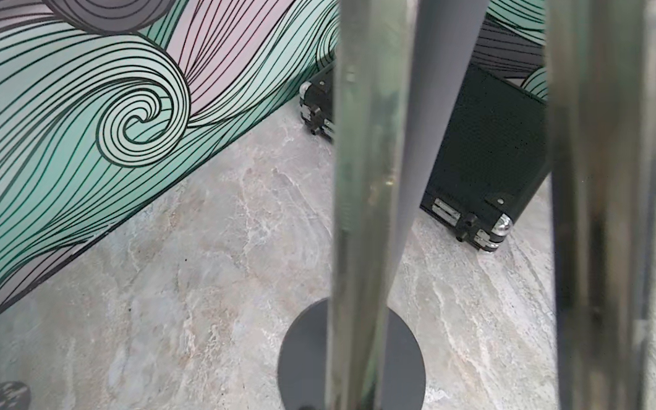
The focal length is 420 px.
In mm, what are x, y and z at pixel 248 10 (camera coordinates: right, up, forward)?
(-94, 217, 486)

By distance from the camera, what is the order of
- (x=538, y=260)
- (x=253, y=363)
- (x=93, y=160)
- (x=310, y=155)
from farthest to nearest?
(x=310, y=155), (x=538, y=260), (x=93, y=160), (x=253, y=363)

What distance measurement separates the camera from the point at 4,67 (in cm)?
34.1

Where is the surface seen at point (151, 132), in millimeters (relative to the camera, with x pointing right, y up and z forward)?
(-203, 79, 479)

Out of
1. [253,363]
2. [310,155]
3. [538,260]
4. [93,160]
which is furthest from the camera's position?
[310,155]

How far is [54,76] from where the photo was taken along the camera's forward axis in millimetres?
374

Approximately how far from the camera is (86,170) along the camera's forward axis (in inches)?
17.53

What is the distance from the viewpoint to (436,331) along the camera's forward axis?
43.5cm

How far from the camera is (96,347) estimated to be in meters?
0.42

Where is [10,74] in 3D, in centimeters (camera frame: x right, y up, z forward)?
(-26.5, 10.3, 34.8)

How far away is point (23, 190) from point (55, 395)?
184 mm

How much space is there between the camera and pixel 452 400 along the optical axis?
40.0 centimetres

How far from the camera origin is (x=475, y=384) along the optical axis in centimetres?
40.8

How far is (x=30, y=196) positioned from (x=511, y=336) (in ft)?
1.65

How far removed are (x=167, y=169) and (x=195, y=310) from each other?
179mm

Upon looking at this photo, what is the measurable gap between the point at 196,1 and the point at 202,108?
123mm

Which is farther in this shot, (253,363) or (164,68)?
(164,68)

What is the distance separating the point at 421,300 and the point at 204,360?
0.23m

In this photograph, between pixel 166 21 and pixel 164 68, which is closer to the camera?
pixel 166 21

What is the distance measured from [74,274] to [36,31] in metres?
0.24

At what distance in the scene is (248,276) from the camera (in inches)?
18.20

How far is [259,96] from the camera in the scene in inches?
22.66

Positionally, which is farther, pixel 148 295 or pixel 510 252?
pixel 510 252
